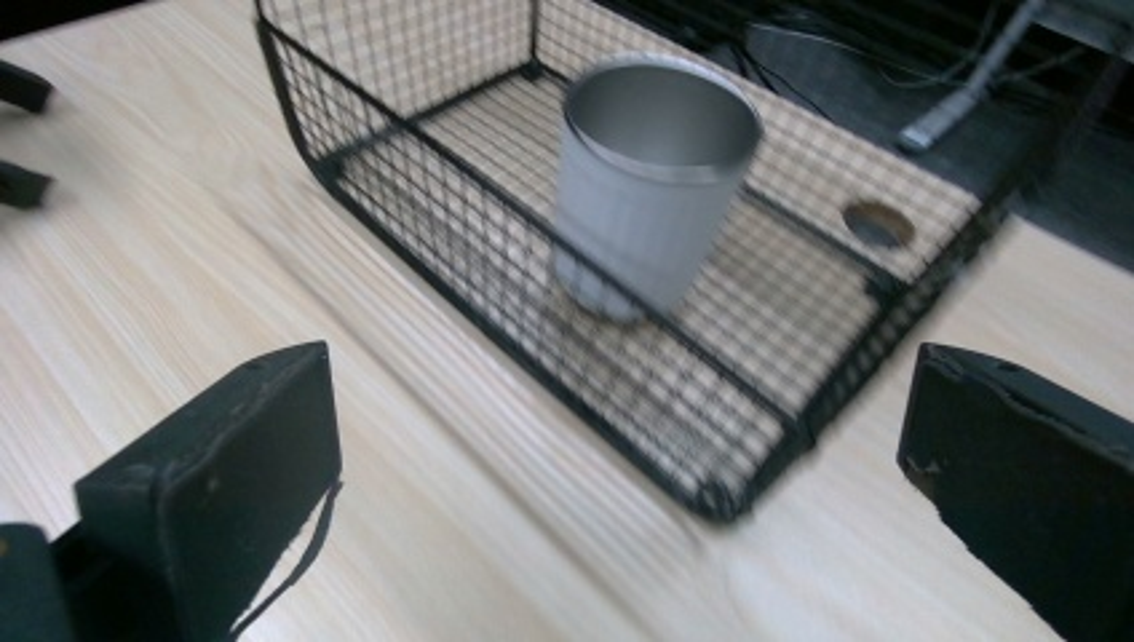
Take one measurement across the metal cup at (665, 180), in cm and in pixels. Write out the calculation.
Real span ≈ 7.5 cm
Edge pixels: (564, 134), (726, 209)
Span in pixels = √((726 - 564)² + (209 - 134)²) = 179 px
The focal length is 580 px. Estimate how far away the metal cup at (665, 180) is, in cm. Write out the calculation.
Distance from the camera = focal length × real span / span in pixels = 580 × 7.5 / 179 = 24.3 cm
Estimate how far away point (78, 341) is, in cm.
28.2
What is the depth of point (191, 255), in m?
0.321
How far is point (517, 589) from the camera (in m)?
0.233
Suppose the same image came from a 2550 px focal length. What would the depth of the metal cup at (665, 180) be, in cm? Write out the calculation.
Distance from the camera = focal length × real span / span in pixels = 2550 × 7.5 / 179 = 106.8 cm
